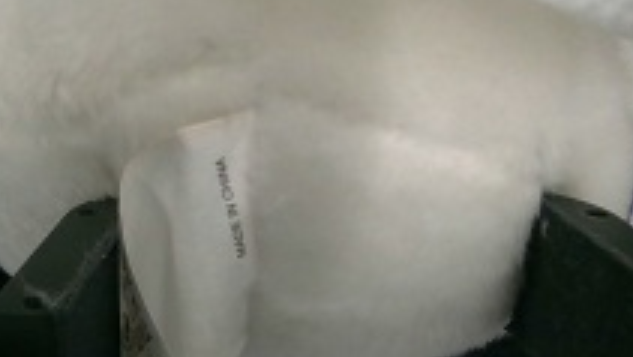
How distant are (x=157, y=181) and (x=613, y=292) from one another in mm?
54

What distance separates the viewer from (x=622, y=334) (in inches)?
2.74

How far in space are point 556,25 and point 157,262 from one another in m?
0.064

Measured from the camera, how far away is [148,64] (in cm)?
8.0

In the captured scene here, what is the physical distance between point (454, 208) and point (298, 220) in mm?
21

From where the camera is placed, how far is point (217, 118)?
0.283 ft

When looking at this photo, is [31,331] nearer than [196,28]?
Yes

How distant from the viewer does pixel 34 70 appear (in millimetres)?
82

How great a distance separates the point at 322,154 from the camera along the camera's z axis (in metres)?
0.086

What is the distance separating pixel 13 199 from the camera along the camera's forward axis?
8.9cm

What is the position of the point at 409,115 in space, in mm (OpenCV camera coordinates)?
(12, -8, 87)

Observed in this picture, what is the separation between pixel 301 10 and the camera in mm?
89

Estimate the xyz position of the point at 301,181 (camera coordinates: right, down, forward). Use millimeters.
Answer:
(-2, 0, 87)

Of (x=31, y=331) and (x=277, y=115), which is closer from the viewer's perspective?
(x=31, y=331)

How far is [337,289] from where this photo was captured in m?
0.086

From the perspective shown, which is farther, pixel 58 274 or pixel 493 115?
pixel 493 115

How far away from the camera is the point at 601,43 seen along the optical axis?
9.9 cm

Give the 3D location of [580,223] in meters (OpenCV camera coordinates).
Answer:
(0.032, 0.006, 0.082)

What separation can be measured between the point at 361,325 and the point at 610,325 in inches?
1.22

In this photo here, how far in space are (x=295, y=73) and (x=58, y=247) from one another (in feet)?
0.121

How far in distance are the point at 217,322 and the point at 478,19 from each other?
0.181 feet
